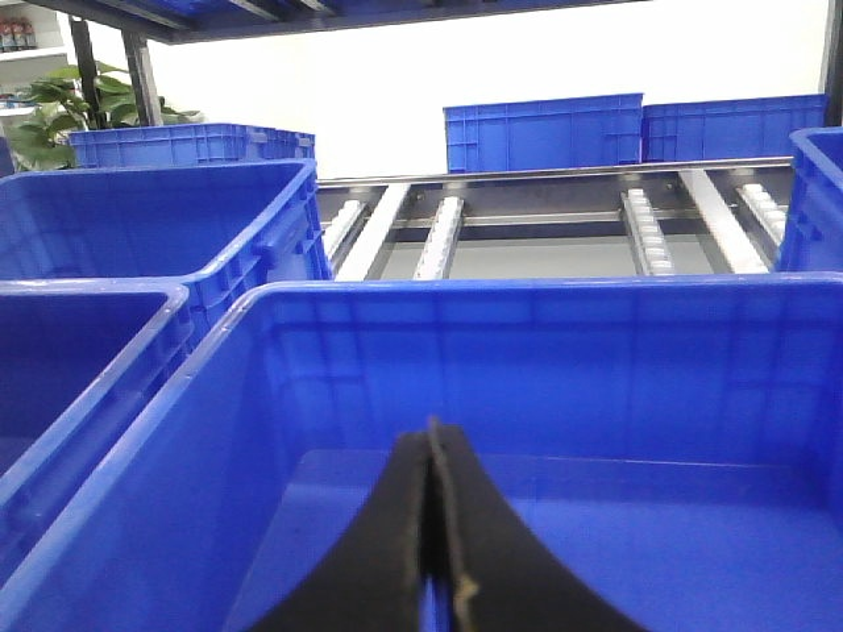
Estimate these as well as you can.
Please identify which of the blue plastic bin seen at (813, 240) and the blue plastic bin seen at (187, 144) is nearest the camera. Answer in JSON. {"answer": "blue plastic bin seen at (813, 240)"}
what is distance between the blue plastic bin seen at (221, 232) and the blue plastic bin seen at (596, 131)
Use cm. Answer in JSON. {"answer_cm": 91.1}
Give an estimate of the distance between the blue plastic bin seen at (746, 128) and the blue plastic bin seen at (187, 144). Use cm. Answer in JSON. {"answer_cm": 140.2}
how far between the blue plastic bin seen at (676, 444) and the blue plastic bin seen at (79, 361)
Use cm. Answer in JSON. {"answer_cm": 49.1}
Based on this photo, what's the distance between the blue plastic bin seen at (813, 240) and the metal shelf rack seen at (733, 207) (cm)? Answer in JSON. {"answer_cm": 43.5}
